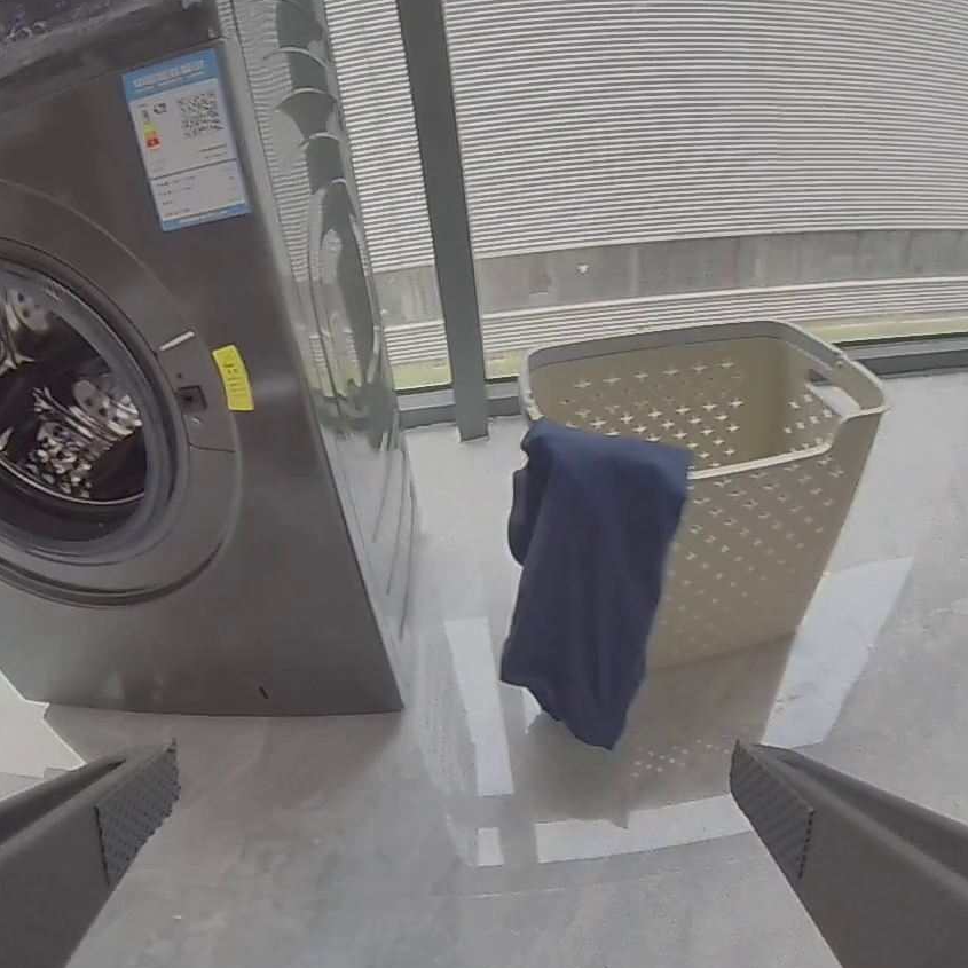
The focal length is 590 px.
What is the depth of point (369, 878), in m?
0.533
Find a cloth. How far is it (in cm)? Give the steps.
Pixel: (593, 521)
Endpoints: (523, 570), (658, 601)
Apparent size = √((658 − 523)² + (601 − 570)²) = 139 px
Real size ≈ 12.6 cm
Depth = focal length × real size / apparent size = 590 × 12.6 / 139 = 53.5 cm
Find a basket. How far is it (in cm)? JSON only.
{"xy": [777, 417], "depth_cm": 73.3}
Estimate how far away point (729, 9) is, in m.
0.894
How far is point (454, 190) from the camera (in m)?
0.945
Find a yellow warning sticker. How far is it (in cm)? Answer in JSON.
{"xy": [227, 356], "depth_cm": 42.7}
